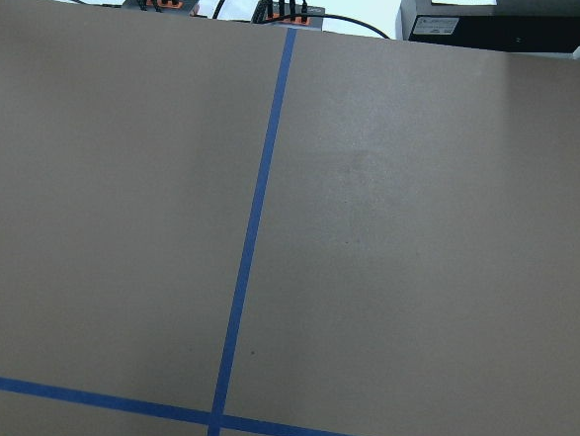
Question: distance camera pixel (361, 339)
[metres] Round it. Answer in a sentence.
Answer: From the lens, pixel (361, 339) is about 0.40 m away.

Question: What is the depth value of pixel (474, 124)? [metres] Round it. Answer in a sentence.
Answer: Along the camera's viewing axis, pixel (474, 124) is 0.46 m out.

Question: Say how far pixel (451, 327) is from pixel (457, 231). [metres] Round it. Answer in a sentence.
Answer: The vector from pixel (451, 327) to pixel (457, 231) has a length of 0.09 m.

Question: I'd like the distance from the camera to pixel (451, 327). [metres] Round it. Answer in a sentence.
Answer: Pixel (451, 327) sits 0.40 m from the camera.

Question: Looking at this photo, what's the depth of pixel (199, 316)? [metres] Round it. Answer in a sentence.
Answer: Seen from the camera, pixel (199, 316) lies at a depth of 0.41 m.

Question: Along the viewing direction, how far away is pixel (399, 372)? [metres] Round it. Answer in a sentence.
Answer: From the viewpoint of this photo, pixel (399, 372) is 0.39 m away.

